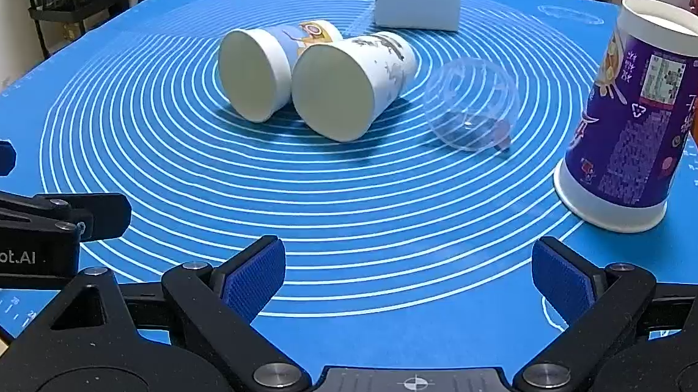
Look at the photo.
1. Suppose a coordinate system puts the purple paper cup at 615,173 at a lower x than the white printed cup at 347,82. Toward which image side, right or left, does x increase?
left
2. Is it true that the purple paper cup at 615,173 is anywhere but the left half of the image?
yes
